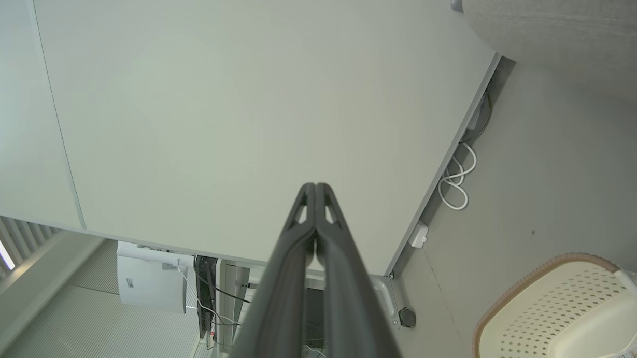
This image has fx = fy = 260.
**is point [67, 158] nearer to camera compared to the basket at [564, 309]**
no

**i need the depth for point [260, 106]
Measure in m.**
Depth: 0.693 m.

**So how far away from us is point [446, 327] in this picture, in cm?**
I'd estimate 74.5 cm.

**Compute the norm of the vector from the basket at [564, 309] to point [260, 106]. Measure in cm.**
approx 75.8 cm

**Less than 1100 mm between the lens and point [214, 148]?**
yes

